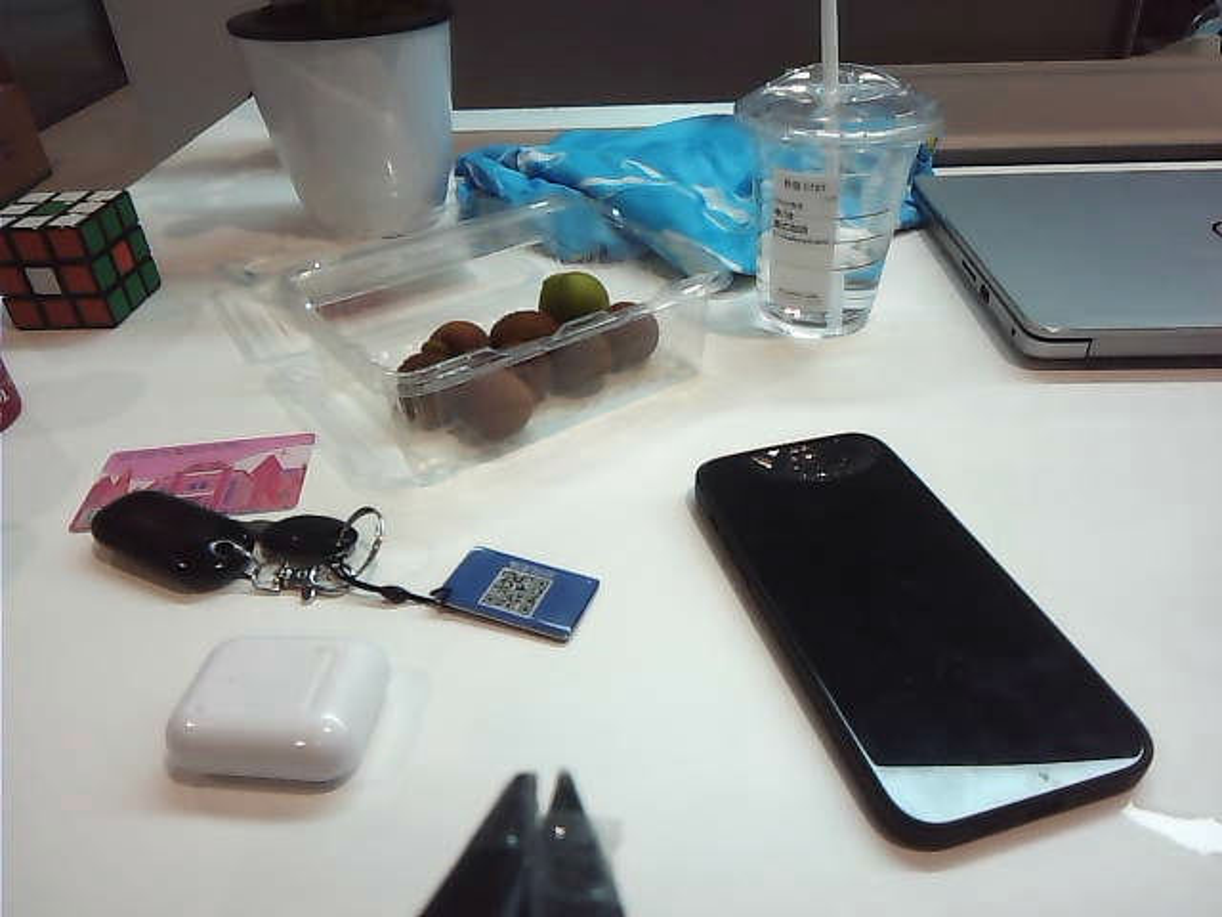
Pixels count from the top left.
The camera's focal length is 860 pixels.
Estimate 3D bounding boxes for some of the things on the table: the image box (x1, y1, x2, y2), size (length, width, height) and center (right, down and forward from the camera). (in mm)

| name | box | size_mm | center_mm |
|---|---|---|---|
| white earbud case | [166, 636, 390, 781] | [52, 38, 22] | [-92, 73, 250] |

